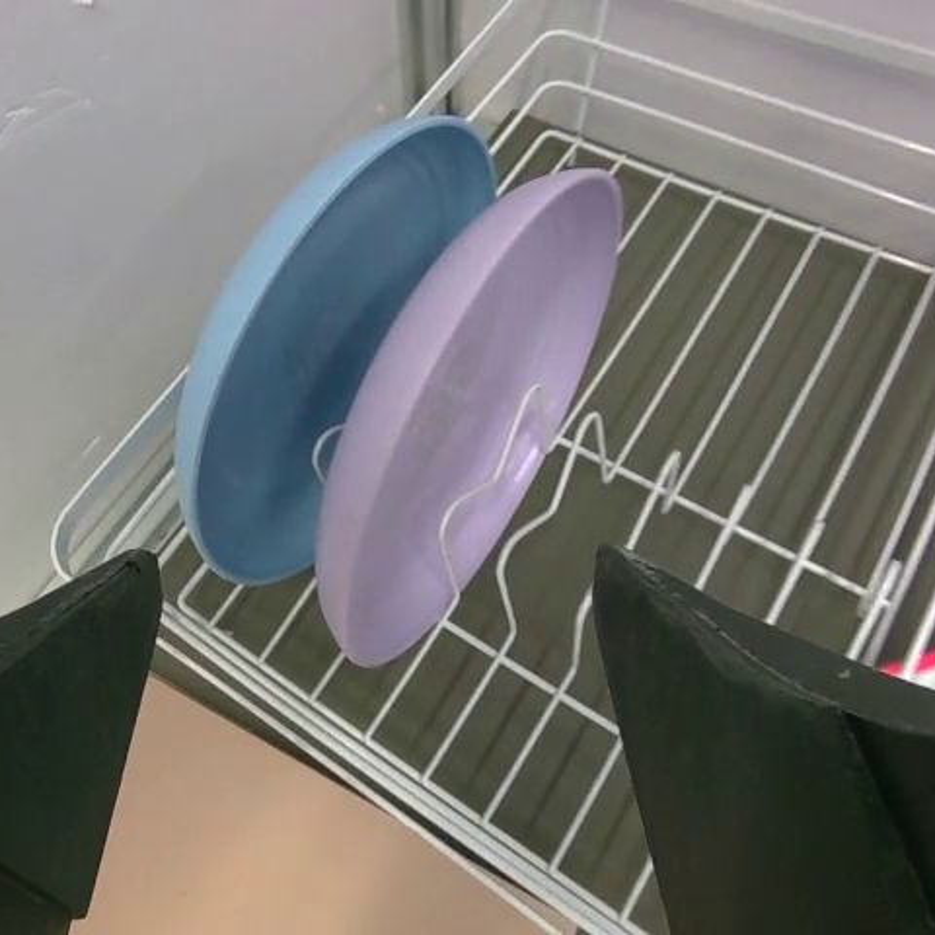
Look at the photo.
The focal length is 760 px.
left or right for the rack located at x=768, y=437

Right

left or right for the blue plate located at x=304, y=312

Left

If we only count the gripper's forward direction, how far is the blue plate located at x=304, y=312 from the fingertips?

15.1 centimetres

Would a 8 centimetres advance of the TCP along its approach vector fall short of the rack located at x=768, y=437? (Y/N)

Y

